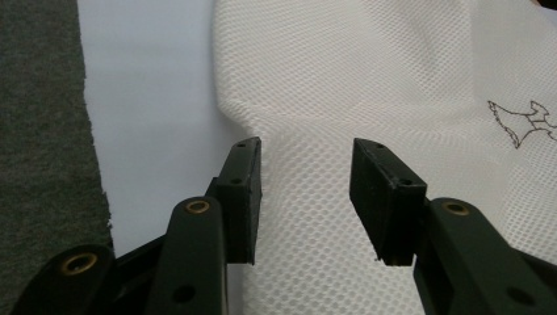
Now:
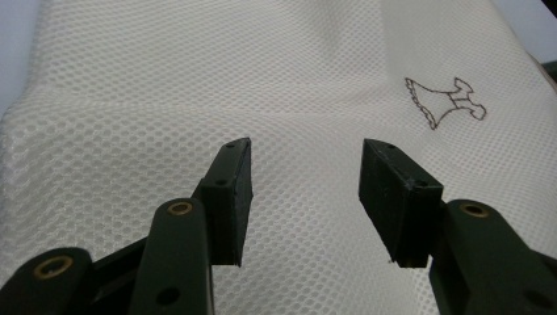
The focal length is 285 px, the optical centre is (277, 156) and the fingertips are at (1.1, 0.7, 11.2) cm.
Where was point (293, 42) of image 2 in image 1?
[397, 67]
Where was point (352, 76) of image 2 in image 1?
[446, 98]
